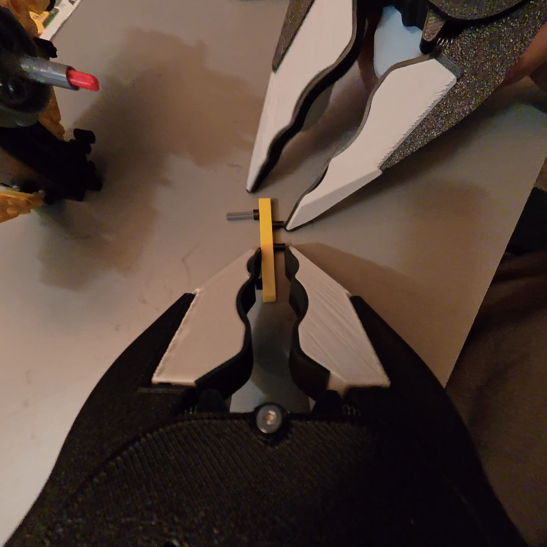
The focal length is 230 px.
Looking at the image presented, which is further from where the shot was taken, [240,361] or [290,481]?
[240,361]

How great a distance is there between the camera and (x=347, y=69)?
116 mm

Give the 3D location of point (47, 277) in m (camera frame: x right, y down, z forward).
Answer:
(-0.143, 0.003, 0.145)

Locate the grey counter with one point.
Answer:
[148, 281]

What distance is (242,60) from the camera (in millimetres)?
190

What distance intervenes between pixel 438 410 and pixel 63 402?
181 millimetres

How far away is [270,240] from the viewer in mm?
150

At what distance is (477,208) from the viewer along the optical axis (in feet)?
0.562

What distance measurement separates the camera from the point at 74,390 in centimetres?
13.2

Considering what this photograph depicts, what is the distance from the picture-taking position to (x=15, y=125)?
8.8 centimetres

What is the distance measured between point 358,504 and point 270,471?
0.016 m

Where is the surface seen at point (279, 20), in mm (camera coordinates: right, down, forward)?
(5, -222, 201)

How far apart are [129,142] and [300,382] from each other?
19.8cm

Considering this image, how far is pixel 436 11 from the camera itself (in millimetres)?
88

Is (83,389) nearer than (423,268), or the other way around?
(83,389)

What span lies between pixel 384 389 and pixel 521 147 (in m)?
0.248

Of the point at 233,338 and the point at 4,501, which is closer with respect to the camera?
the point at 233,338

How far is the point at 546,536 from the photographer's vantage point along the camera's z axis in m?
0.099
